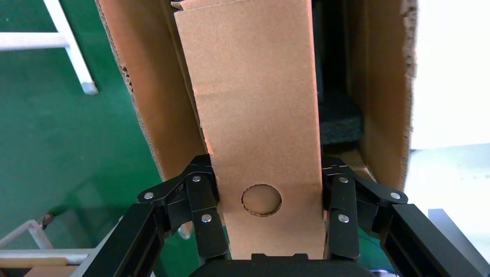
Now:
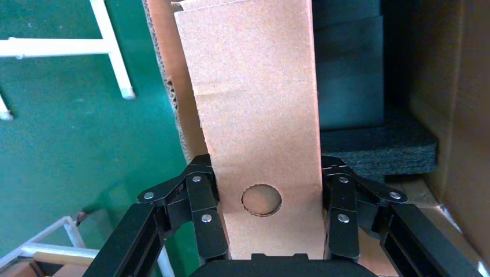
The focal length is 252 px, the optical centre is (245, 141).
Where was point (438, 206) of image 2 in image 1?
[365, 167]
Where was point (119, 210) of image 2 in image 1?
[89, 211]
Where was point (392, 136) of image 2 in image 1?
[328, 112]
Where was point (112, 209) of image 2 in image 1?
[81, 210]
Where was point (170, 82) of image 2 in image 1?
[123, 68]
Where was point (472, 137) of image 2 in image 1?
[379, 106]
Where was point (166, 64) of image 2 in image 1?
[118, 52]
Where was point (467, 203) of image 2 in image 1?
[380, 161]
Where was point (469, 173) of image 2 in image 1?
[380, 136]
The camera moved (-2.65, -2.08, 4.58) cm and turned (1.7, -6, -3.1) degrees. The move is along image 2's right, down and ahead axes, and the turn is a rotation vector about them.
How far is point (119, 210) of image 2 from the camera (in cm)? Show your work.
In image 1: (89, 211)
Lens distortion: small
Without the rotation = (89, 211) rotated by (-1.7, 6, 3.1) degrees = (119, 207)
Shift in y = 207 − 210 = -3 px, too small to triangulate
Depth ≈ 181.1 cm
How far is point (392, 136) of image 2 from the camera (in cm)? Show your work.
In image 1: (328, 112)
Lens distortion: small
Without the rotation = (328, 112) rotated by (-1.7, 6, 3.1) degrees = (359, 124)
Shift in x = 359 − 392 = -33 px
Pixels from centre = 359 − 245 = 114 px
Depth = (focal length × move right − pixels from centre × move ahead) / shift = (252 × (-2.65) − 114 × 4.58) / (-33) = (-667.8 − 522.12) / (-33) = -1189.92 / (-33) = 36.1 cm
